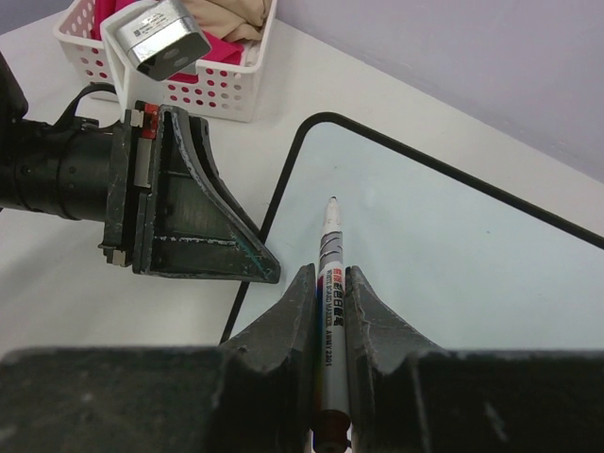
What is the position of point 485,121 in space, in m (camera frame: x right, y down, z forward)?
(0.268, -0.153, 0.571)

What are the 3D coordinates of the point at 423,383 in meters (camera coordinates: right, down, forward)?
(0.010, 0.013, 0.032)

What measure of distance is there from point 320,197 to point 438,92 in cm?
42.1

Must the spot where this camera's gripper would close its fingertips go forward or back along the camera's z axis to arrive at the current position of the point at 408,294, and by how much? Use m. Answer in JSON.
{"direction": "forward", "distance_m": 0.101}

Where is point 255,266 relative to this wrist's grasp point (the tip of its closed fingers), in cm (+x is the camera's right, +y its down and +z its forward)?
(-4.0, 0.8, 11.0)

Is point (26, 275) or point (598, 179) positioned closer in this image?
point (26, 275)

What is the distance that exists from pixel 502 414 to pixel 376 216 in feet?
0.72

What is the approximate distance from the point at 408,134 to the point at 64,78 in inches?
16.88

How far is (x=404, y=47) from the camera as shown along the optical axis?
573 mm

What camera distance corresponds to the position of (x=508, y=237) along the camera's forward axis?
8.63 inches

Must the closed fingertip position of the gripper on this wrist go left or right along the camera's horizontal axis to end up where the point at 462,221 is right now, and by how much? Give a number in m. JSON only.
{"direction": "right", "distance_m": 0.081}

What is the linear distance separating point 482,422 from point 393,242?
0.723 ft

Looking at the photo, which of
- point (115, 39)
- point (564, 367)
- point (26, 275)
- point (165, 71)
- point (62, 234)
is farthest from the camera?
point (62, 234)

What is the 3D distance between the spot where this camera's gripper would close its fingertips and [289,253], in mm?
127

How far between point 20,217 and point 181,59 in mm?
253

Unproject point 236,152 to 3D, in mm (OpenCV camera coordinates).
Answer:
(-74, -85, 476)

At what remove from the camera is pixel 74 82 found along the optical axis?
50.8cm

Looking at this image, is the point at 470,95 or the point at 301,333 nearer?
the point at 301,333

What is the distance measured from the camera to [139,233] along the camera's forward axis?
23.9cm

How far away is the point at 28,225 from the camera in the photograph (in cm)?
39.3

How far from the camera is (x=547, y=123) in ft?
1.74

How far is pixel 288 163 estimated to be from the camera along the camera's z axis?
0.848 ft

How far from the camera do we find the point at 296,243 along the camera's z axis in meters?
0.27

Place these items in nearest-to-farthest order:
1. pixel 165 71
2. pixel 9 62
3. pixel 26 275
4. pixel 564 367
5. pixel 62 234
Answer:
pixel 564 367 < pixel 165 71 < pixel 26 275 < pixel 62 234 < pixel 9 62

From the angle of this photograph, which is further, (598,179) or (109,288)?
(598,179)

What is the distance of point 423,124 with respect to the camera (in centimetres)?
55.1

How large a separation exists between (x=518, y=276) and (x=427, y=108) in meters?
0.41
